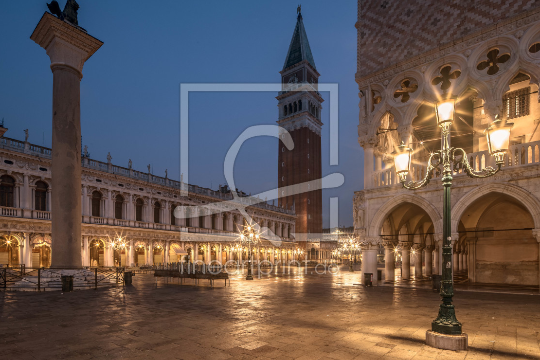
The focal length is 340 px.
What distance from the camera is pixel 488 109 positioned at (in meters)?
14.7

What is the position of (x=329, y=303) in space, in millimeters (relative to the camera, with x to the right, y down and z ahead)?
(2114, 4424, 12298)

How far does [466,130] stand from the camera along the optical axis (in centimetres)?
1887

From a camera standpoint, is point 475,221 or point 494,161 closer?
point 494,161

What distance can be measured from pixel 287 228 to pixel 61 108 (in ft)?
192

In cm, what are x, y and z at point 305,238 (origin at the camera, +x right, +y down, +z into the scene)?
(740, 1245, 7287)

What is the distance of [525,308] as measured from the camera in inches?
428

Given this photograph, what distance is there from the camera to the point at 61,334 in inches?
288

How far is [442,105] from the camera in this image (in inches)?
289

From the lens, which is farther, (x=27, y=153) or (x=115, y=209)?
(x=115, y=209)

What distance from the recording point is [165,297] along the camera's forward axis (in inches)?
539

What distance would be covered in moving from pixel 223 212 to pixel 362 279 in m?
37.2

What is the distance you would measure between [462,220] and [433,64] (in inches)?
340

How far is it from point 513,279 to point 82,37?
24136mm

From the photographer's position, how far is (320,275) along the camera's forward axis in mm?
30482

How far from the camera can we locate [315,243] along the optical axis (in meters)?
74.1

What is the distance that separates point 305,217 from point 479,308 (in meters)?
62.9

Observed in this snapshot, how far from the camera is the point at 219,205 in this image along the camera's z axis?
52285 millimetres

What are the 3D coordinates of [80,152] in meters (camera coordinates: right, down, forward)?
(-8.95, -1.31, 15.84)

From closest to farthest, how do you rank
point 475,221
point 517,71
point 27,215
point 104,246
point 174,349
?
point 174,349 < point 517,71 < point 475,221 < point 27,215 < point 104,246

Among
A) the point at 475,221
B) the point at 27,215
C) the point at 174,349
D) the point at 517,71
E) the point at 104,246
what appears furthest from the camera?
the point at 104,246

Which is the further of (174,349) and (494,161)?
(494,161)

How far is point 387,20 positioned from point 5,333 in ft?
65.5
